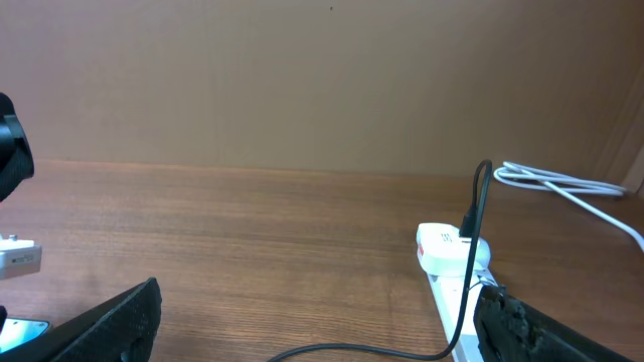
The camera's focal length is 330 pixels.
Would the fingertips end up beyond the phone if the gripper moved forward exactly 240 millimeters? Yes
Which side should the gripper move toward to decrease its distance from the white adapter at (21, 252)? Left
is the white adapter down or up from the phone in the photo? one word answer Up
Should the gripper translate right or left in the image frame to decrease separation from the phone? Left
